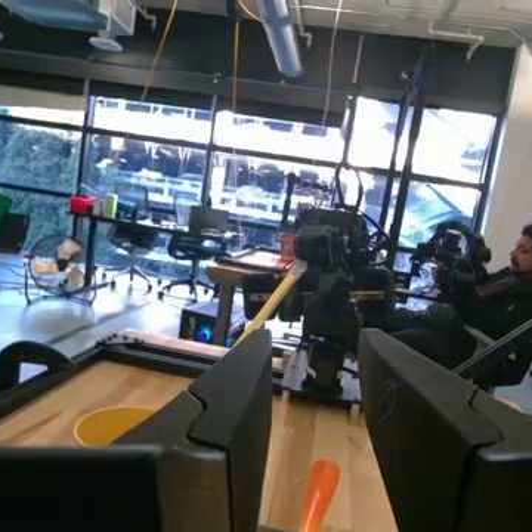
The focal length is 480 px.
What about the orange handle at (325, 472), within 50 cm of the jaw tips?
(A) Yes
(B) No
(A)
sideways offset the yellow cup at (102, 426) vs gripper
(A) 15 cm left
(B) 15 cm right
(A)
How far away from the viewer does the yellow cup at (102, 426) sit?
(A) 70 cm
(B) 129 cm
(C) 39 cm
(C)
Give the up/down error between the gripper's forward axis and the yellow cup at (102, 426), measured in the wrist camera view.
(A) 19 cm up
(B) 19 cm down
(B)
